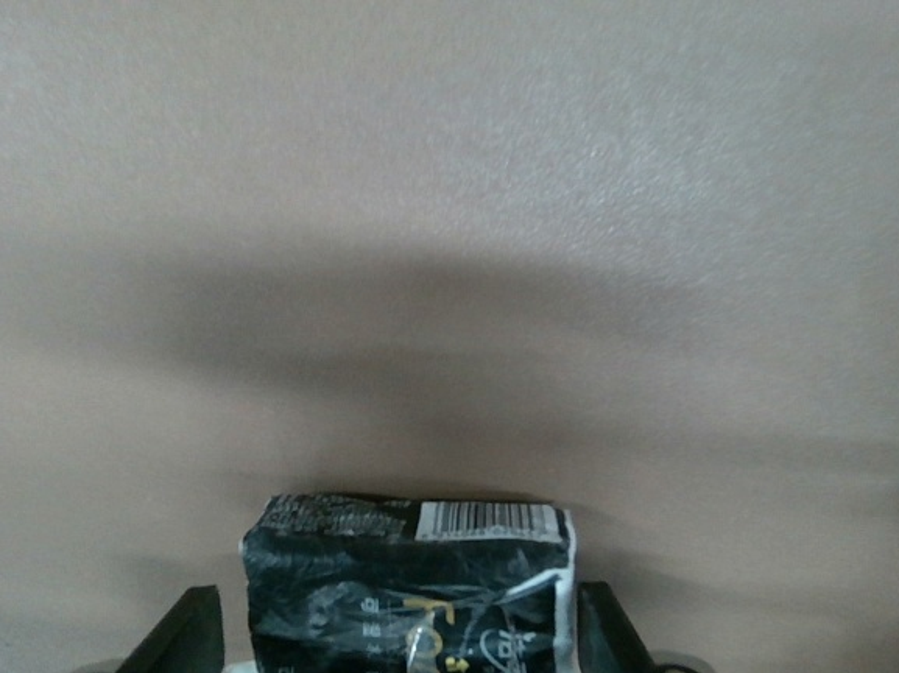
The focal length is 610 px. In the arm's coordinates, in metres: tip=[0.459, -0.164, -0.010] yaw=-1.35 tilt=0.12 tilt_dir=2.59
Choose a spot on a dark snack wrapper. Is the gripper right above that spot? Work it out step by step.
Dark snack wrapper: pixel (405, 608)
Where the gripper would land: (400, 595)
Offset right in the picture ≈ 0.006 m
Offset up in the picture ≈ 0.014 m (as if seen from straight overhead; perspective puts the point's pixel below the landing spot)
Picture right, in the arm's axes = (cos(yaw), sin(yaw)) = (cos(-1.35), sin(-1.35)) = (0.219, -0.976)
Picture up, in the arm's axes = (-sin(yaw), cos(yaw)) = (0.976, 0.219)
Move = offset right × picture right + offset up × picture up = 0.006 × (0.219, -0.976) + 0.014 × (0.976, 0.219) = (0.015, -0.003) m
New position = tip + move = (0.459, -0.164) + (0.015, -0.003) = (0.474, -0.167) m
Length of the move = √(0.015² + (-0.003)²) = 0.015 m
Lined up (within 0.02 m)? 0.015 < 0.02, so yes
